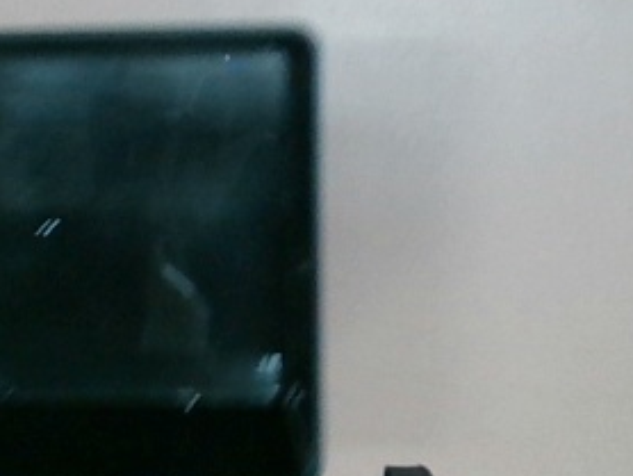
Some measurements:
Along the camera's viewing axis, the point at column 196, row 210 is 528 millimetres out.
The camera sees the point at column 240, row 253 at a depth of 536 millimetres.
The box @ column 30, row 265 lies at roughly 527 millimetres from the camera.
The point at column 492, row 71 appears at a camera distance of 525 millimetres.
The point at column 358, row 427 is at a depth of 566 millimetres.
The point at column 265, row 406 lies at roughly 558 millimetres from the camera.
